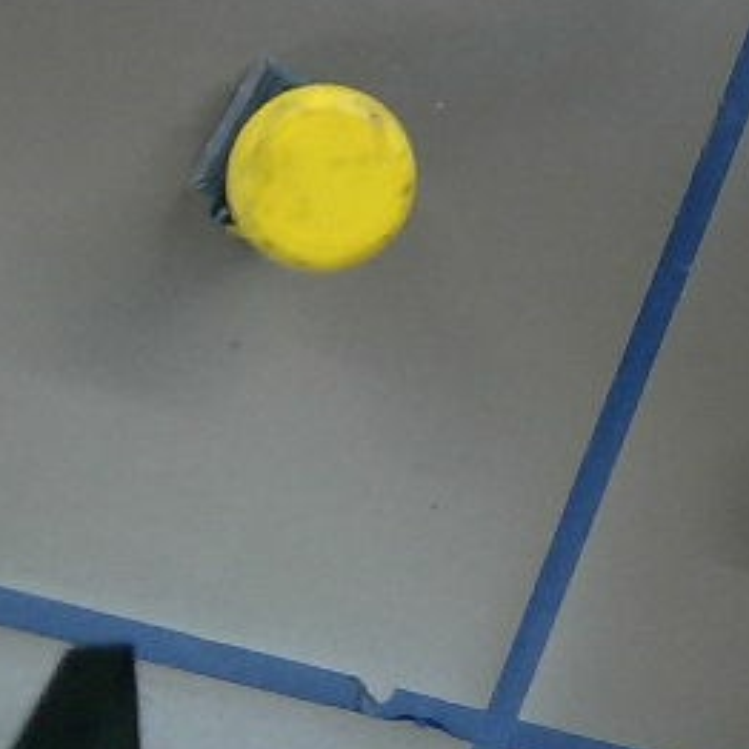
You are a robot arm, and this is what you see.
Operator: the yellow button seen at (324, 161) how wide
In centimetres, please. Round it.
Robot: Approximately 4 cm.
